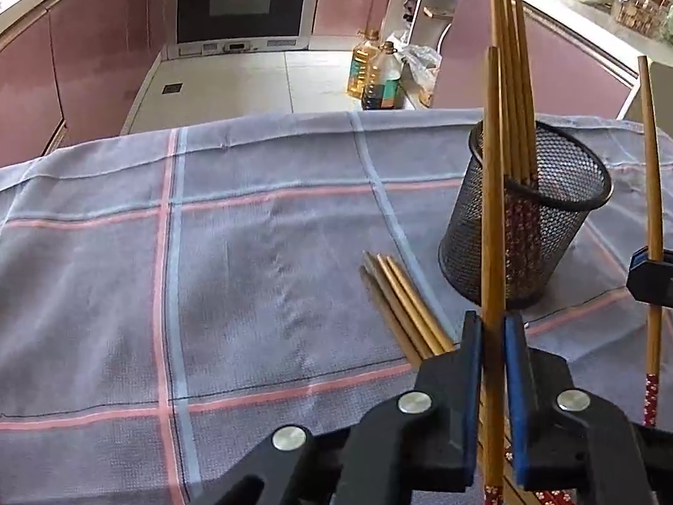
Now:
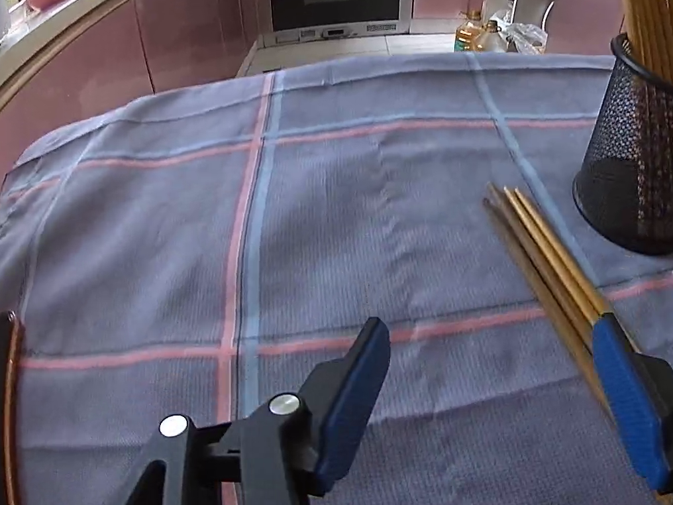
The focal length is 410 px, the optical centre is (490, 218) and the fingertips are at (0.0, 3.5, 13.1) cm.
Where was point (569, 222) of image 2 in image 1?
[434, 285]
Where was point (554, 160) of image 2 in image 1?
[425, 224]
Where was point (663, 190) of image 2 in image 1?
[515, 260]
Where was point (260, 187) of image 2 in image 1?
[172, 255]
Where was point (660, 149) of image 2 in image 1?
[509, 230]
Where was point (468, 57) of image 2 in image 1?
[351, 116]
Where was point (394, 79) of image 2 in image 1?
[284, 143]
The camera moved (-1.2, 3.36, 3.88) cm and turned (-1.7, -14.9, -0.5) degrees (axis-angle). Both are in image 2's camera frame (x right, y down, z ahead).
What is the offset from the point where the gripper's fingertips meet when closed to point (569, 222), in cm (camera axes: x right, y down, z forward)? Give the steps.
Match in image 1: (434, 285)
Lens distortion: small
With the camera's turn undone = (434, 285) rotated by (1.7, 14.9, 0.5) degrees = (541, 272)
Parallax in y = 272 − 222 = 50 px
Pixels from centre = 272 − 218 = 54 px
Depth = (focal length × move down − pixels from centre × move ahead) / parallax = (410 × 3.36 − 54 × 3.88) / 50 = (1377.6 − 209.52) / 50 = 1168.08 / 50 = 23.4 cm
Right of the camera = (x − centre x) × depth / focal length = (569 − 490) × 23.4 / 410 = 4.5 cm
Down from the camera = (y − centre y) × depth / focal length = (222 − 218) × 23.4 / 410 = 0.2 cm
From the fingertips = (right, down, depth) − fingertips = (4.5, 0.2, 23.4) − (0.0, 3.5, 13.1) = (4.5, -3.3, 10.3) cm
Between the fingers? no
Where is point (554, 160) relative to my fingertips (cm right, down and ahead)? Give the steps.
Match in image 1: (425, 224)
Lens distortion: small
With the camera's turn undone = (425, 224) rotated by (1.7, 14.9, 0.5) degrees = (532, 212)
Parallax in y = 212 − 160 = 52 px
Pixels from centre = 212 − 218 = -6 px
Depth = (focal length × move down − pixels from centre × move ahead) / parallax = (410 × 3.36 − (-6) × 3.88) / 52 = (1377.6 − (-23.28)) / 52 = 1400.88 / 52 = 26.9 cm
Right of the camera = (x − centre x) × depth / focal length = (554 − 490) × 26.9 / 410 = 4.2 cm
Down from the camera = (y − centre y) × depth / focal length = (160 − 218) × 26.9 / 410 = -3.8 cm
From the fingertips = (right, down, depth) − fingertips = (4.2, -3.8, 26.9) − (0.0, 3.5, 13.1) = (4.2, -7.3, 13.8) cm
Between the fingers? no
